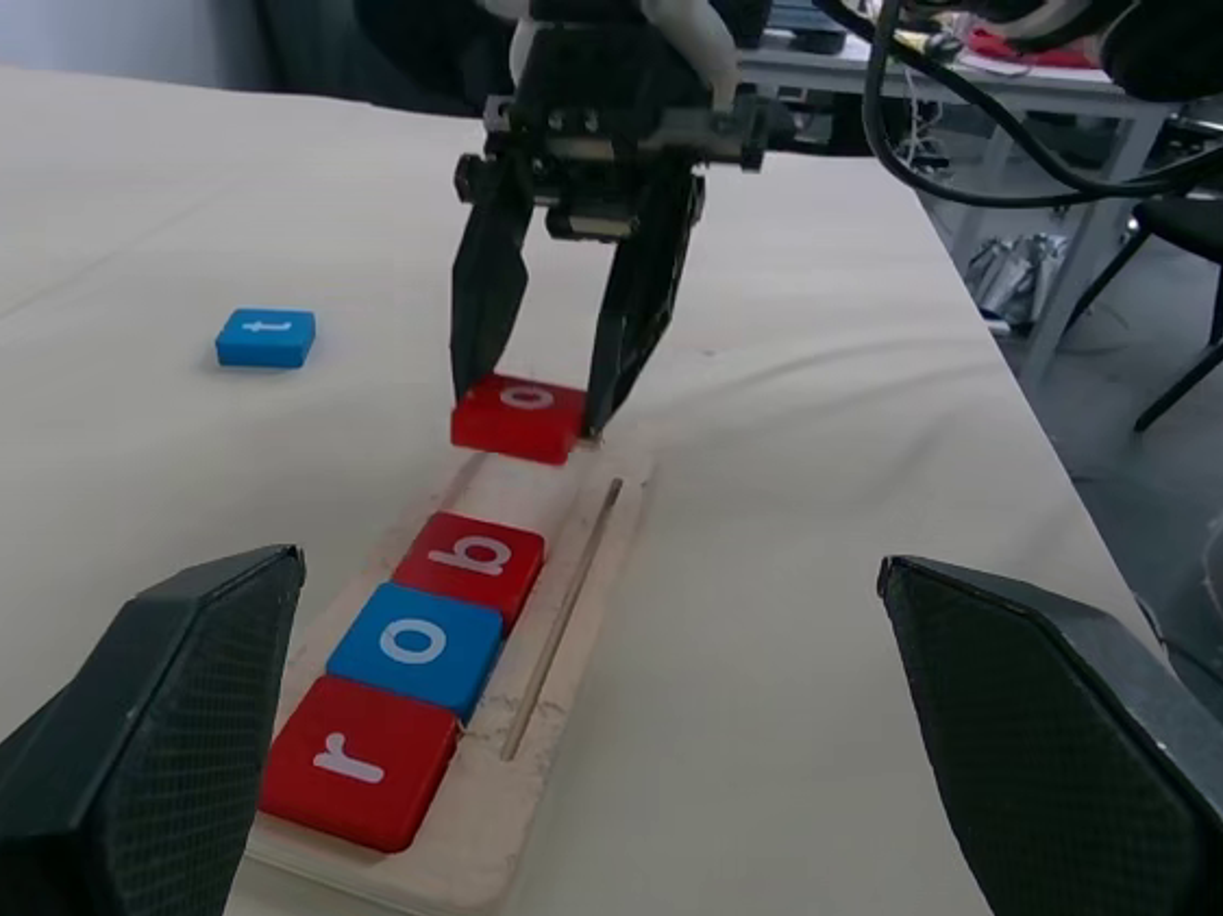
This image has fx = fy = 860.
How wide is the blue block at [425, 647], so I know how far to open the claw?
About 0.031 metres across.

